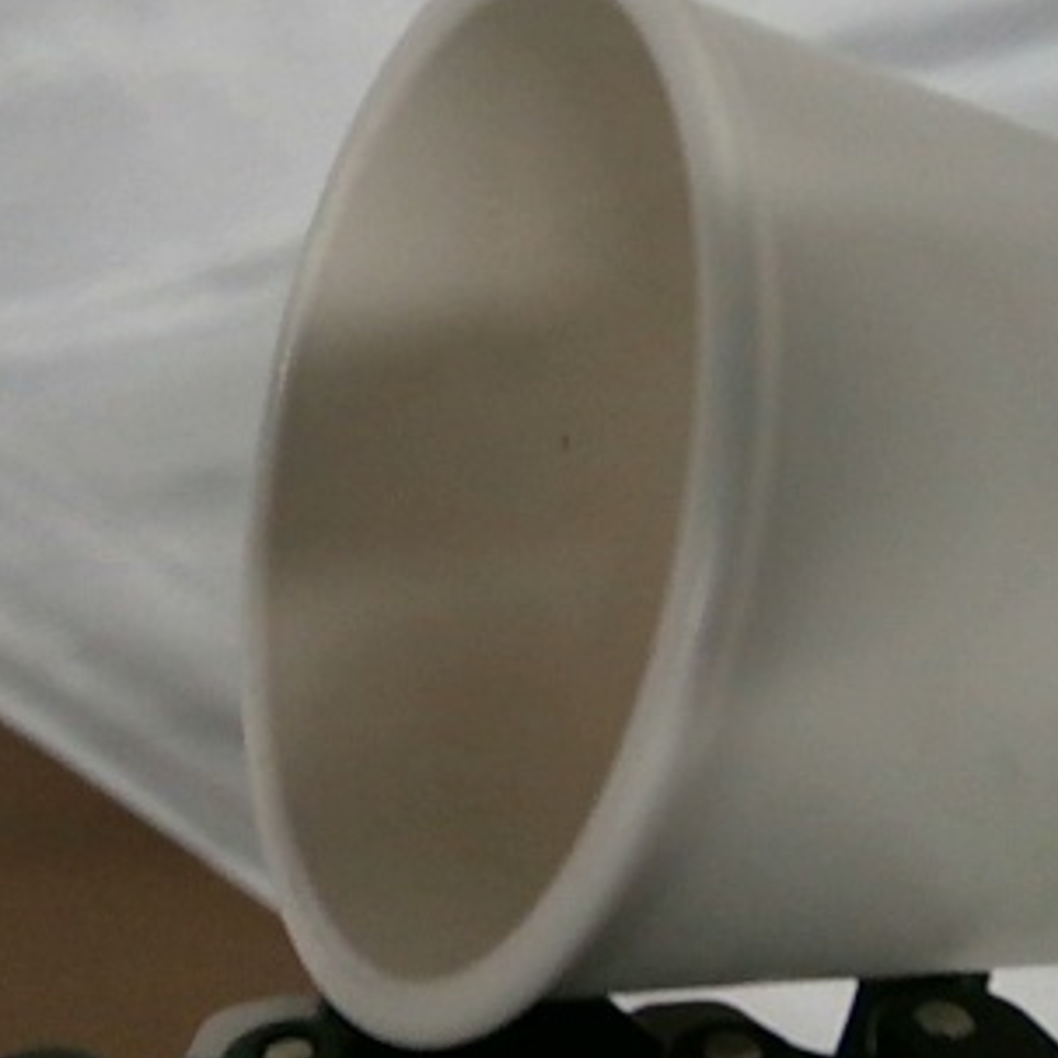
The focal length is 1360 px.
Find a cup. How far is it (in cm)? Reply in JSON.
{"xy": [836, 539], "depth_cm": 8.5}
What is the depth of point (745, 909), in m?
0.094
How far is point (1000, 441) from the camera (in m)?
0.093
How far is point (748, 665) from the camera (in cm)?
8.4
